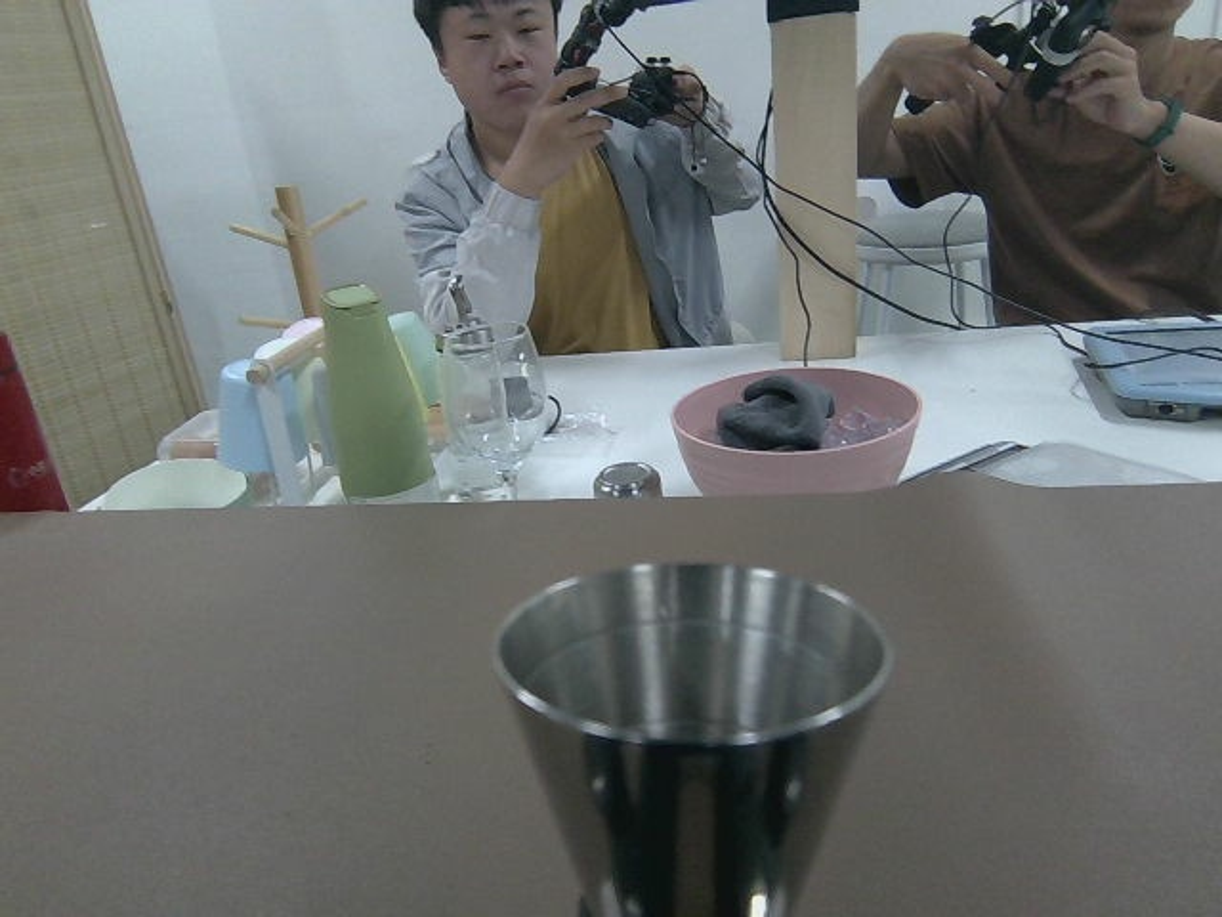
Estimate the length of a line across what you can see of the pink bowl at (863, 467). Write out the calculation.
Physical size: about 18.6 cm
Edge pixels: (674, 430), (915, 430)
Apparent size = 915 - 674 = 241 px
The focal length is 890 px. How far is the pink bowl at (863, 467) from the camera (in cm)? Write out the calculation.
Distance = focal length * physical size / apparent size = 890 * 18.6 / 241 = 68.7 cm
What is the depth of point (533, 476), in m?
0.87
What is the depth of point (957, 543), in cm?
47.7
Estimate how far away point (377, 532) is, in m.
0.57
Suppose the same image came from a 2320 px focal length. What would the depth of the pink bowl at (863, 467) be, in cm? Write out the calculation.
Distance = focal length * physical size / apparent size = 2320 * 18.6 / 241 = 179.1 cm
